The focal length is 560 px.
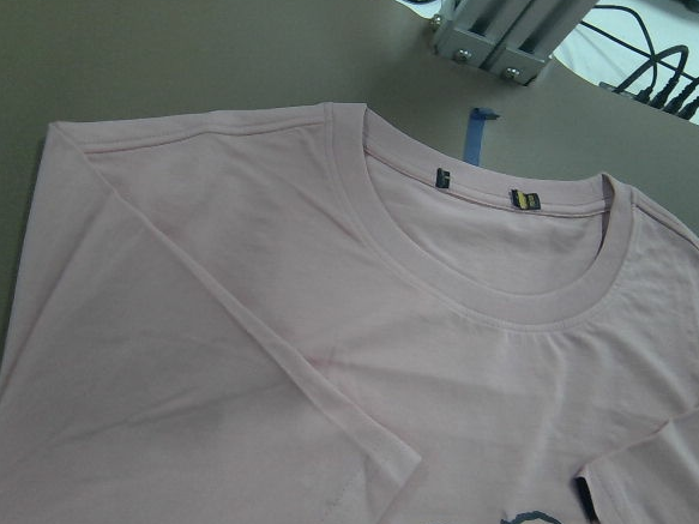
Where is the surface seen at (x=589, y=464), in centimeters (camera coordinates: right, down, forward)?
(11.5, 9.7, 26.8)

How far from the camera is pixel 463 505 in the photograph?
0.797 feet

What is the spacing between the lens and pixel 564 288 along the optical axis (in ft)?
0.999

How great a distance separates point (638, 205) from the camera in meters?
0.345

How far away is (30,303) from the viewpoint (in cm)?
22.1

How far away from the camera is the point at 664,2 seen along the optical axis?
2.074 ft

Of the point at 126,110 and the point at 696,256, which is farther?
the point at 696,256

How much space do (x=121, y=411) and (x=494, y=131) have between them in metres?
0.251

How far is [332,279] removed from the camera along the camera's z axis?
265 millimetres

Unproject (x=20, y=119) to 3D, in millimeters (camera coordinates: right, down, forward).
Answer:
(-148, -64, 249)

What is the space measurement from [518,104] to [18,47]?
0.275 meters

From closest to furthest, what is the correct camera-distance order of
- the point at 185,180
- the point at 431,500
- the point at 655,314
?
the point at 431,500 < the point at 185,180 < the point at 655,314

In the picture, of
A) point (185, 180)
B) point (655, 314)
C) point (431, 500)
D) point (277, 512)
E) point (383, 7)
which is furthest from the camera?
point (383, 7)

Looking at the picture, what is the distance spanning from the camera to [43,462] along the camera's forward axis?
201 mm

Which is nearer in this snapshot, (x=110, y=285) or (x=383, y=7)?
(x=110, y=285)

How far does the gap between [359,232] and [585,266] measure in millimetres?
134

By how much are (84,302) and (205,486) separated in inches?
3.49

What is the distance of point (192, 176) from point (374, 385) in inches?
5.09

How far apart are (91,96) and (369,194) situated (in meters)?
0.142

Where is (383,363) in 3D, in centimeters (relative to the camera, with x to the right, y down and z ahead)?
(1.5, 4.7, 25.6)

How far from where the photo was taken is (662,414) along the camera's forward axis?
29.3 cm

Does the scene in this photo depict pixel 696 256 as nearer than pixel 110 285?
No

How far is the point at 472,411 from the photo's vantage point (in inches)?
10.28
